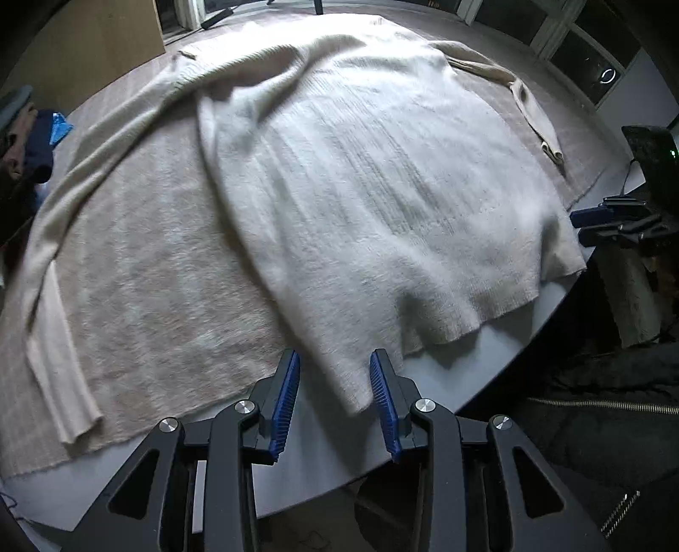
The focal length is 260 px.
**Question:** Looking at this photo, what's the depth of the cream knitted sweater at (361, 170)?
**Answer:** That's 0.137 m.

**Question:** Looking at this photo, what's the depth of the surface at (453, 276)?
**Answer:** That's 0.133 m.

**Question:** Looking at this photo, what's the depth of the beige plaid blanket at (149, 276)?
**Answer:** That's 0.121 m.

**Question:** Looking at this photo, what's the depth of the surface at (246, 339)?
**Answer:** That's 0.118 m.

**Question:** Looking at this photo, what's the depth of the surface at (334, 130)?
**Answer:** That's 0.142 m.

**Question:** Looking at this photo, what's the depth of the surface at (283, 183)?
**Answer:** That's 0.129 m.

